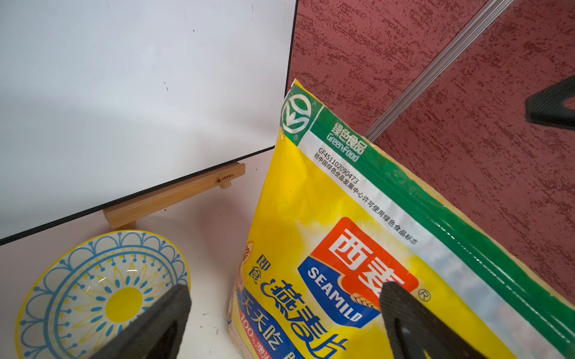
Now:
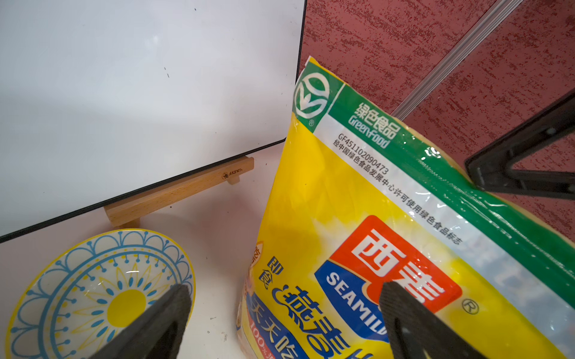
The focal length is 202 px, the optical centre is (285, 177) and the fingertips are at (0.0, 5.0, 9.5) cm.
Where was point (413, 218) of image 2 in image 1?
[377, 221]
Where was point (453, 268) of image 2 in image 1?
[411, 263]
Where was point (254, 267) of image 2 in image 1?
[245, 264]
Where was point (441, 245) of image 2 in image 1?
[401, 244]
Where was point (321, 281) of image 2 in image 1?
[303, 275]
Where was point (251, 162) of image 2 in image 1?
[242, 167]
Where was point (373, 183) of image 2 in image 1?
[345, 191]
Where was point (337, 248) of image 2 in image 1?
[317, 246]
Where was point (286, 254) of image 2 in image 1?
[273, 252]
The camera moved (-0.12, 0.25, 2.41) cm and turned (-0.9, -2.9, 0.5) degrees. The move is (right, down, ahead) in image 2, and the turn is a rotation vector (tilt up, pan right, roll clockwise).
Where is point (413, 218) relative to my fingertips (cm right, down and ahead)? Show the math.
In image 1: (377, 221)
Lens distortion: small
Without the rotation = (377, 221) rotated by (0.9, 2.9, -0.5) degrees = (390, 218)
Shift in x = 390 − 413 = -23 px
Pixels from centre = 390 − 285 = 105 px
Depth = (focal length × move right − pixels from centre × move ahead) ÷ shift = (202 × (-0.12) − 105 × 2.41) ÷ (-23) = (-24.24 − 253.05) ÷ (-23) = -277.29 ÷ (-23) = 12.1 cm
Right of the camera = (x − centre x) × depth ÷ focal length = (413 − 285) × 12.1 ÷ 202 = 7.7 cm
Down from the camera = (y − centre y) × depth ÷ focal length = (218 − 177) × 12.1 ÷ 202 = 2.5 cm
From the fingertips = (right, down, depth) − fingertips = (7.7, 2.5, 12.1) − (0.0, 5.0, 9.5) = (7.7, -2.5, 2.6) cm
Is that point where the fingertips would close? no
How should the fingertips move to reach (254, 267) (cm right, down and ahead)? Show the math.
In image 1: (245, 264)
Lens distortion: small
Without the rotation = (245, 264) rotated by (0.9, 2.9, -0.5) degrees = (256, 260)
Shift in y = 260 − 267 = -7 px, too small to triangulate
Depth by eye ≈ 18.3 cm
Right of the camera ≈ -2.8 cm
Down from the camera ≈ 7.6 cm
From the fingertips = (right, down, depth) − fingertips = (-2.8, 7.6, 18.3) − (0.0, 5.0, 9.5) = (-2.8, 2.6, 8.8) cm
Is that point where the fingertips would close? no
